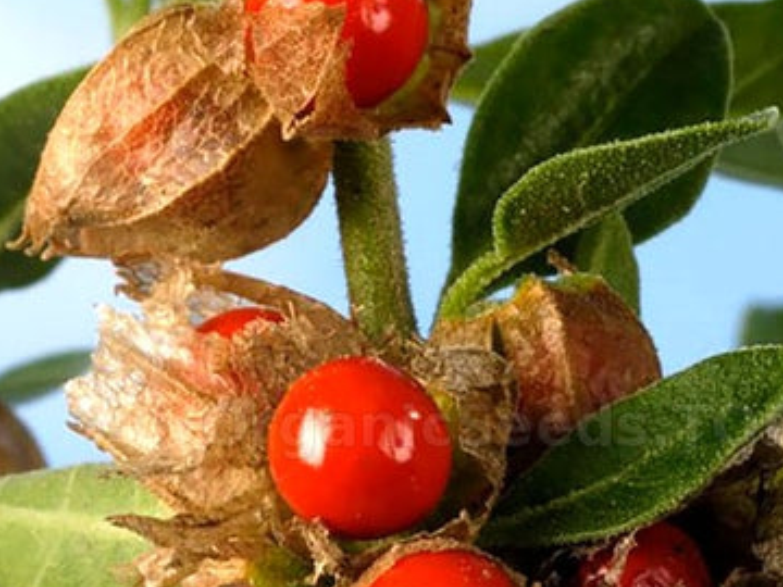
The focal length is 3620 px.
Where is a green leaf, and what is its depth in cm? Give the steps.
Pixel: (588, 194)
Edge pixels: (440, 307), (771, 111)
Apparent span = sqrt((771 - 440)^2 + (307 - 111)^2) = 385 px
Real span: about 1.5 cm
Depth = focal length * real span / apparent span = 3620 * 1.5 / 385 = 14.1 cm
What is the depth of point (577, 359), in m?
0.14
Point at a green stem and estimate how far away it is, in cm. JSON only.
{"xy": [373, 240], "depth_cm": 14.5}
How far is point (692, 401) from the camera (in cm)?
13.2
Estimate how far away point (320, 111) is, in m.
0.14
